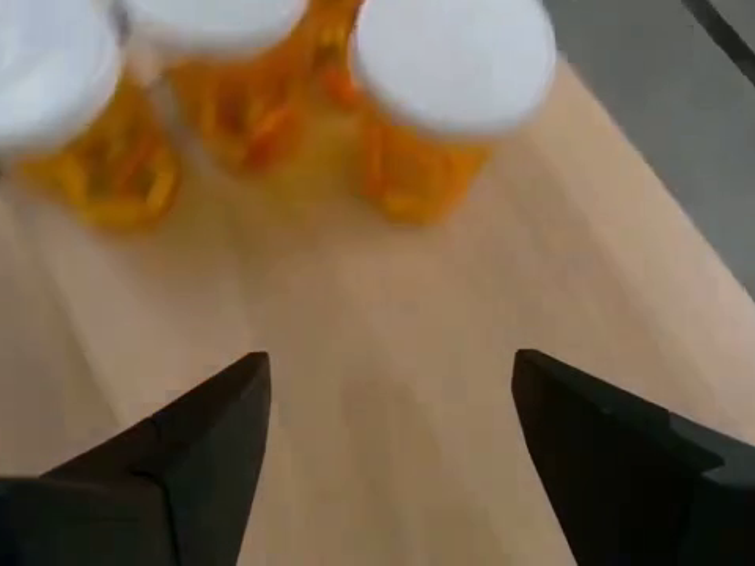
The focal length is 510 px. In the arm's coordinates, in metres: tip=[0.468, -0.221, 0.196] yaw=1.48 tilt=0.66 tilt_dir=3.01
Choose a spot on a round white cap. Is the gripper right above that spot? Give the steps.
Round white cap: pixel (213, 29)
Going straight down, the gripper lands at: (384, 389)
Gap right in the picture ≈ -0.040 m
Gap up in the picture ≈ 0.070 m
Picture right, in the arm's axes = (cos(yaw), sin(yaw)) = (cos(1.48), sin(1.48)) = (0.091, 0.996)
Picture up, in the arm's axes = (-sin(yaw), cos(yaw)) = (-0.996, 0.091)
Move = gap right × picture right + gap up × picture up = -0.040 × (0.091, 0.996) + 0.070 × (-0.996, 0.091) = (-0.073, -0.033) m
New position = tip + move = (0.468, -0.221) + (-0.073, -0.033) = (0.395, -0.254) m
Distance to move = √((-0.073)² + (-0.033)²) = 0.080 m
Lined up (within 0.02 m)? 0.080 ≥ 0.02, so no
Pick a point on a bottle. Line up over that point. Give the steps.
Bottle: pixel (455, 60)
Going straight down, the gripper lands at: (384, 389)
Gap right in the picture ≈ 0.010 m
Gap up in the picture ≈ 0.063 m
Picture right, in the arm's axes = (cos(yaw), sin(yaw)) = (cos(1.48), sin(1.48)) = (0.091, 0.996)
Picture up, in the arm's axes = (-sin(yaw), cos(yaw)) = (-0.996, 0.091)
Move = gap right × picture right + gap up × picture up = 0.010 × (0.091, 0.996) + 0.063 × (-0.996, 0.091) = (-0.062, 0.016) m
New position = tip + move = (0.468, -0.221) + (-0.062, 0.016) = (0.406, -0.205) m
Distance to move = √((-0.062)² + 0.016²) = 0.064 m
Lined up before moving (within 0.02 m)? 0.064 ≥ 0.02, so no
